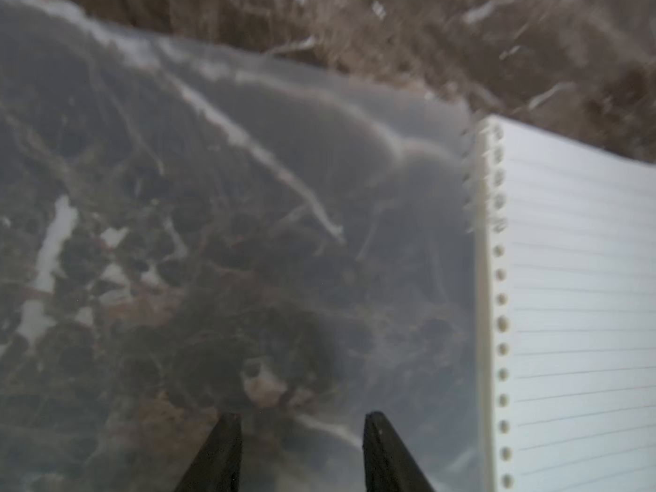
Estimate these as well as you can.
1. Depth estimate for the point at (612, 344), please. (in mm) Return JSON.
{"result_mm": 175}
2. Depth estimate for the point at (389, 230), please. (in mm) Return JSON.
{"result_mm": 129}
3. Depth estimate for the point at (229, 426), please. (in mm) Return JSON.
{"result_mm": 84}
4. Depth estimate for the point at (414, 2), please. (in mm) Return JSON.
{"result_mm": 151}
5. Depth estimate for the point at (37, 480), please. (in mm) Return JSON.
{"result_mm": 75}
6. Depth estimate for the point at (243, 430), please. (in mm) Return JSON.
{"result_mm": 98}
